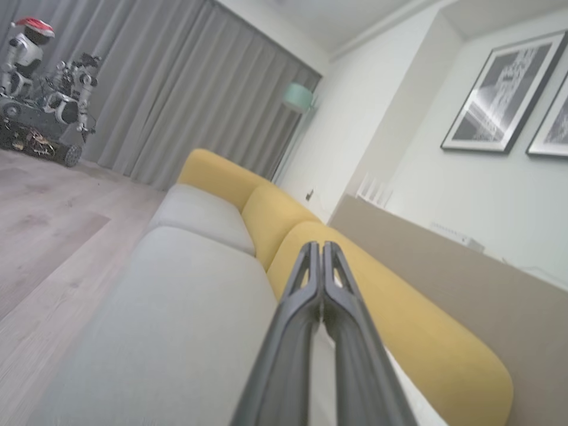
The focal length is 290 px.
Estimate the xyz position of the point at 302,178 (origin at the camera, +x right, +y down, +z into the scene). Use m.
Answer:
(0.170, -0.308, 2.649)

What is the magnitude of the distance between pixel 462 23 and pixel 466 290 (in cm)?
174.9

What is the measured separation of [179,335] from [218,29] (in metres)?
3.40

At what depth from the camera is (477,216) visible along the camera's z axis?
1.19 m

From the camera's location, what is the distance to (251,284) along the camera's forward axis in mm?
1171

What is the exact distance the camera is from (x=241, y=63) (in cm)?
333.4

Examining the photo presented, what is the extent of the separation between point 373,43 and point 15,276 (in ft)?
9.19

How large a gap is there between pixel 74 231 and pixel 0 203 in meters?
0.36

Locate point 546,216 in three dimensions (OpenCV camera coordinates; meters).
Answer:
(0.959, 0.009, 0.936)

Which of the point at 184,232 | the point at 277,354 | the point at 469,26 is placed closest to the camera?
the point at 277,354

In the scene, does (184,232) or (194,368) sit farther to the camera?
(184,232)

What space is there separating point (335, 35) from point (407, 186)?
2172 millimetres

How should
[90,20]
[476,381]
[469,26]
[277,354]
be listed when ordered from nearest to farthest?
[277,354] → [476,381] → [469,26] → [90,20]

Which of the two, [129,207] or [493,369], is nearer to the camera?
[493,369]

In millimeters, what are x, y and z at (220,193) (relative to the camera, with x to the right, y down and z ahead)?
(-557, -176, 2701)

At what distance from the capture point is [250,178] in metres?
2.72

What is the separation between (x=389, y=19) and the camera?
226.9cm

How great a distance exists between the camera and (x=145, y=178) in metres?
3.36

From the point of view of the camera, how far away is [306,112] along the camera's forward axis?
3.44 metres

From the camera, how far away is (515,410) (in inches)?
23.47

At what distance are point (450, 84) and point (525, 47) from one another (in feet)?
1.46

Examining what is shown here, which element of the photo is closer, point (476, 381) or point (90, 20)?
point (476, 381)

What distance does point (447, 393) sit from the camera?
515mm
